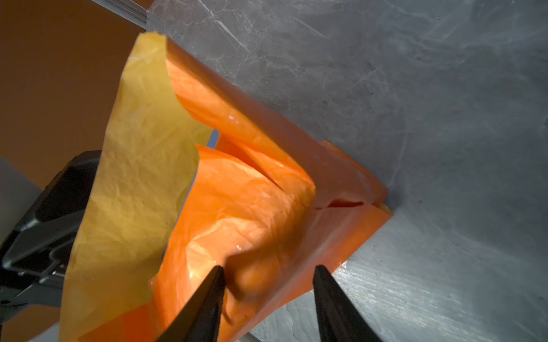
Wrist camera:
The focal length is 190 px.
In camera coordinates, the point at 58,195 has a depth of 14 centimeters.
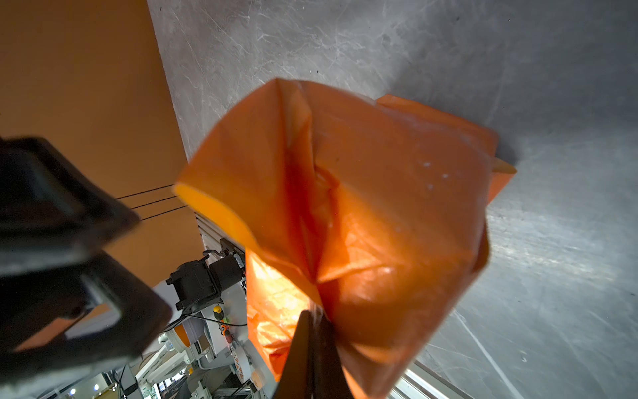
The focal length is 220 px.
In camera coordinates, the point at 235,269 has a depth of 51 centimeters.
